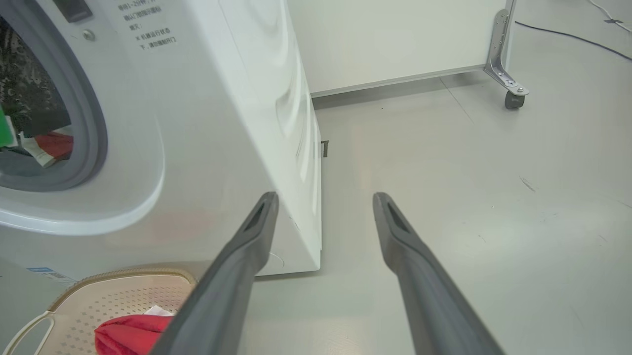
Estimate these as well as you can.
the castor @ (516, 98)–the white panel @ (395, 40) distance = 38.5 cm
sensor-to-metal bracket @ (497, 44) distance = 71.3 cm
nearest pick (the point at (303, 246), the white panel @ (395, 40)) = the point at (303, 246)
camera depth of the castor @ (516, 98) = 67.3 cm
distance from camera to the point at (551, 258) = 40.4 cm
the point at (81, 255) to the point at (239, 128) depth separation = 16.9 cm
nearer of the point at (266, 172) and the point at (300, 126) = the point at (266, 172)
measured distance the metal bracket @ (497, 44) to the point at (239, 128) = 87.6 cm
